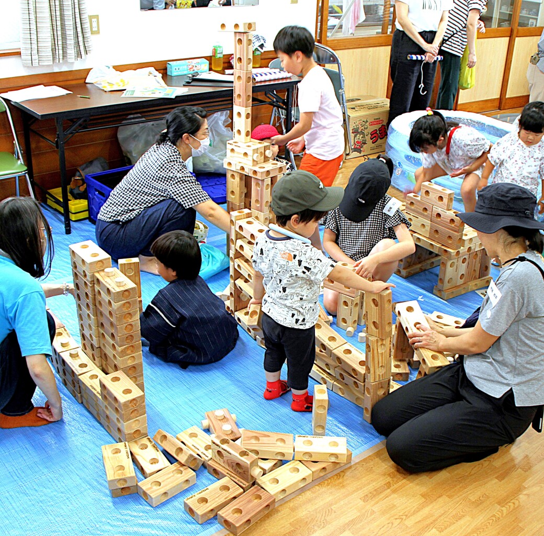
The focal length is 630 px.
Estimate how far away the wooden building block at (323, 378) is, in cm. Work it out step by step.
Opposite edges: (311, 369), (332, 384)
Actual span ≈ 11.8 cm
Span in pixels = √((332 − 311)² + (384 − 369)²) = 26 px
Depth = focal length × actual span ÷ span in pixels = 630 × 11.8 ÷ 26 = 285.9 cm
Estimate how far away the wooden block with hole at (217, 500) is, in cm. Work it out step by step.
Opposite edges: (189, 514), (239, 485)
Actual span ≈ 19.4 cm
Span in pixels = √((239 − 189)² + (514 − 485)²) = 58 px
Depth = focal length × actual span ÷ span in pixels = 630 × 19.4 ÷ 58 = 210.7 cm
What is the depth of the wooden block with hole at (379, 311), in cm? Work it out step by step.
Opposite edges: (384, 289), (384, 338)
Actual span ≈ 18.4 cm
Span in pixels = 338 − 289 = 49 px
Depth = focal length × actual span ÷ span in pixels = 630 × 18.4 ÷ 49 = 236.6 cm
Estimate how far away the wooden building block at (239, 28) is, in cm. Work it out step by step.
Opposite edges: (220, 28), (256, 27)
Actual span ≈ 17.3 cm
Span in pixels = √((256 − 220)² + (28 − 27)²) = 36 px
Depth = focal length × actual span ÷ span in pixels = 630 × 17.3 ÷ 36 = 302.8 cm
